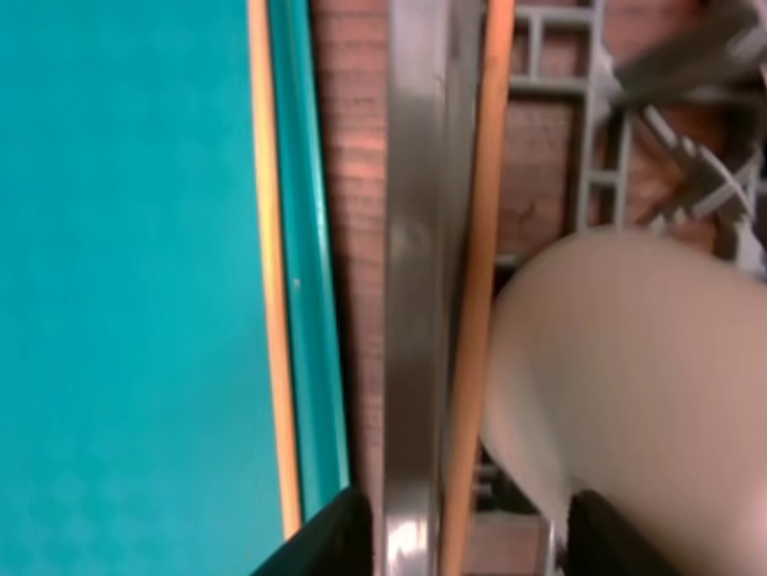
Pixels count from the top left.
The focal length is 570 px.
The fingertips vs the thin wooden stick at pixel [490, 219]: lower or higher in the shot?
lower
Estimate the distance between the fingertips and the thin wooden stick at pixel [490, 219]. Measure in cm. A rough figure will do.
9
